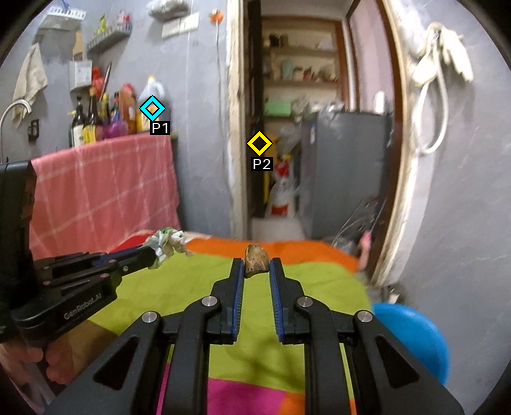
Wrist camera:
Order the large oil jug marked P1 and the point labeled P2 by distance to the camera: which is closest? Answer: The large oil jug marked P1.
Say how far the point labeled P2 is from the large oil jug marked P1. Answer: 980 mm.
